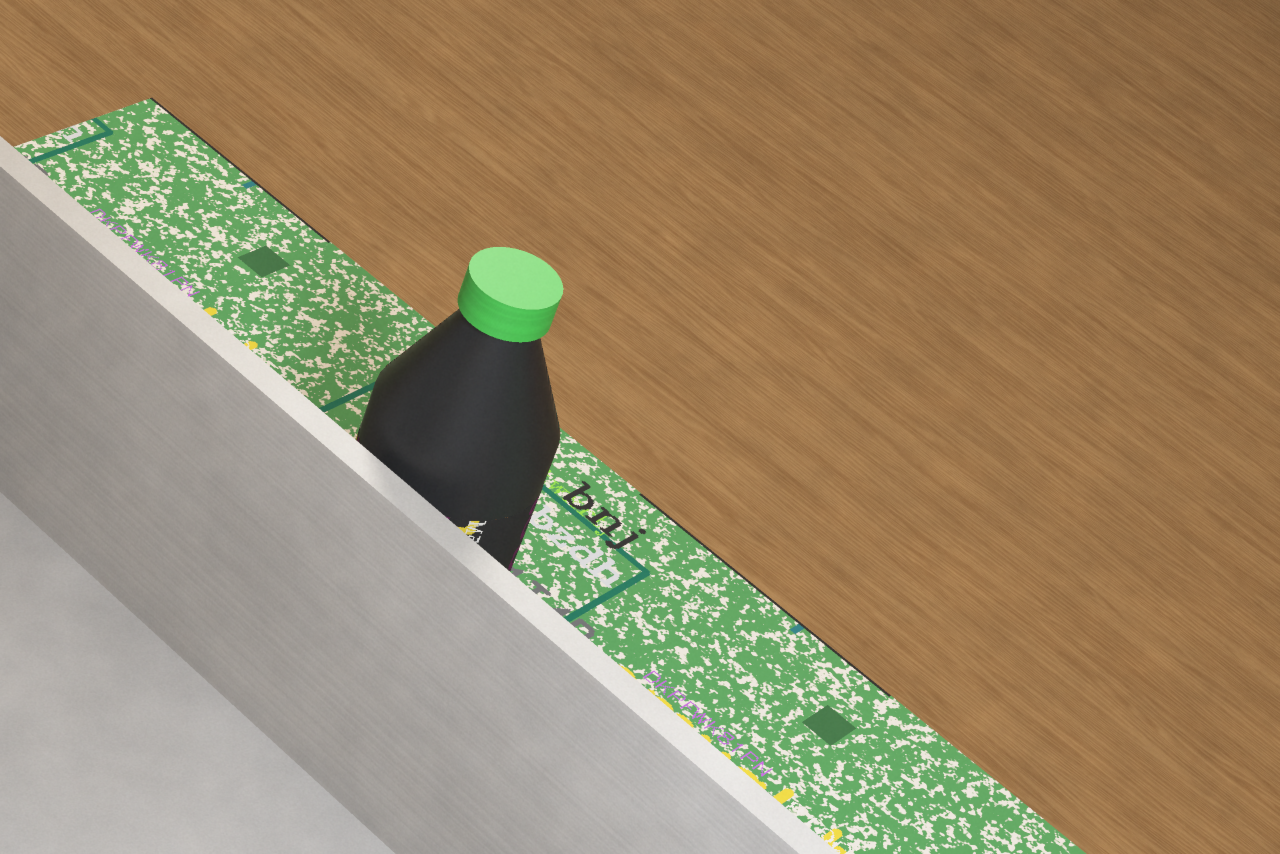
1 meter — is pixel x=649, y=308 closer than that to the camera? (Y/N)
N
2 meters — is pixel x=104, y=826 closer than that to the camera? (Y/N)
Y
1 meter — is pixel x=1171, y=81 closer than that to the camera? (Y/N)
N
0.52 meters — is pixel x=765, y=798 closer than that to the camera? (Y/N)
N
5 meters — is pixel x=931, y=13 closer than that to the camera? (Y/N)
Y
